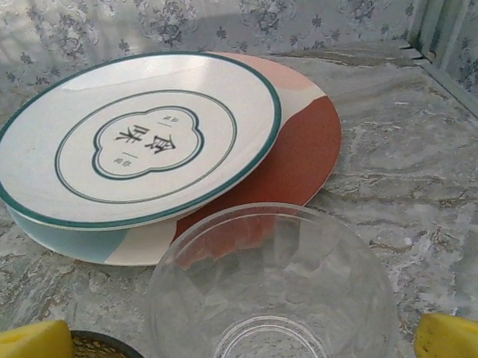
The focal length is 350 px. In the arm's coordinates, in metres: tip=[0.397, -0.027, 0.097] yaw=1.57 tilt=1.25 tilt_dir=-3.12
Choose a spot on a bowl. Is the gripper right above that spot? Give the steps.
Bowl: at (273, 318)
Spot straight below the gripper: below the picture
Gap right in the picture ≈ 0.010 m
Gap up in the picture ≈ 0.045 m
Picture right, in the arm's axes = (cos(yaw), sin(yaw)) = (cos(1.57), sin(1.57)) = (0.001, 1.000)
Picture up, in the arm's axes = (-sin(yaw), cos(yaw)) = (-1.000, 0.001)
Move = gap right * picture right + gap up * picture up = 0.010 * (0.001, 1.000) + 0.045 * (-1.000, 0.001) = (-0.045, 0.010) m
Goal = tip + move = (0.397, -0.027) + (-0.045, 0.010) = (0.352, -0.017) m
Length of the move = sqrt((-0.045)^2 + 0.010^2) = 0.046 m
Lined up (within 0.02 m)? 0.046 >= 0.02, so no
